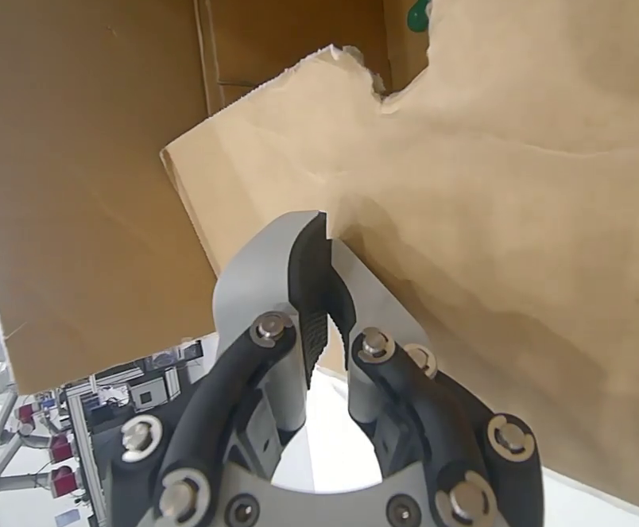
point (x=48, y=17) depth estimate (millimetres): 182
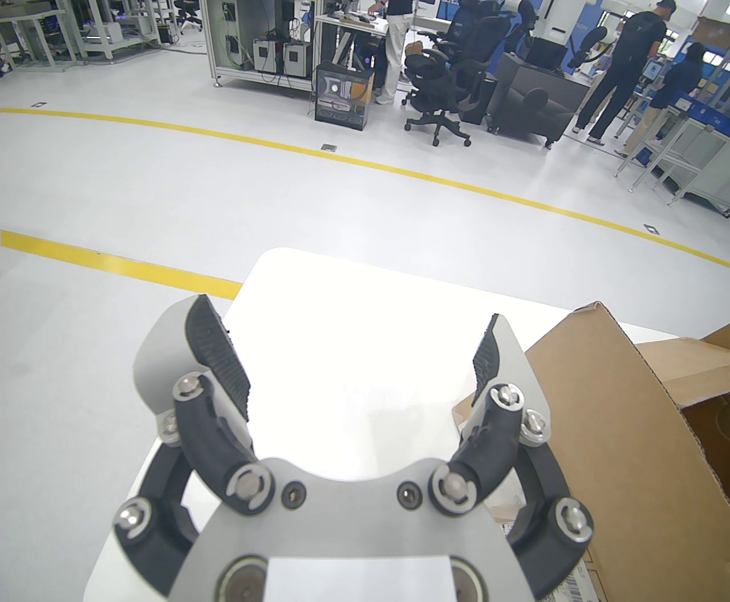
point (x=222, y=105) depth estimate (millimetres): 2474
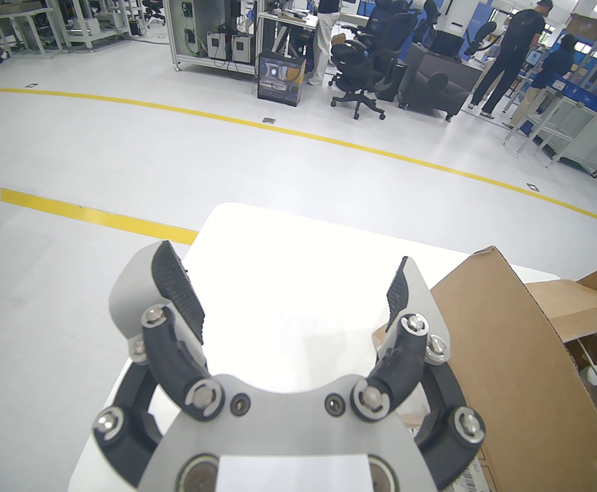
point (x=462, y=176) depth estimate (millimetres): 2116
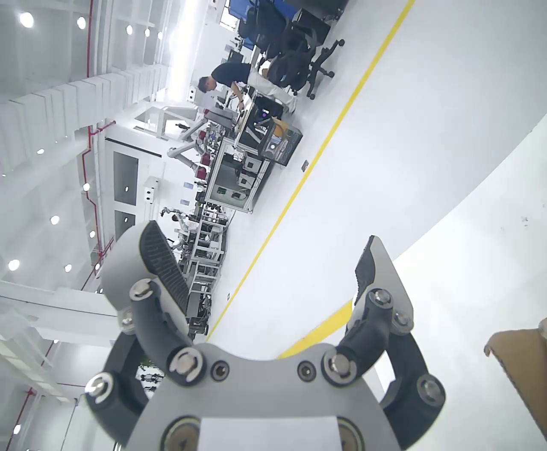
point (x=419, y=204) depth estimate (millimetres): 1038
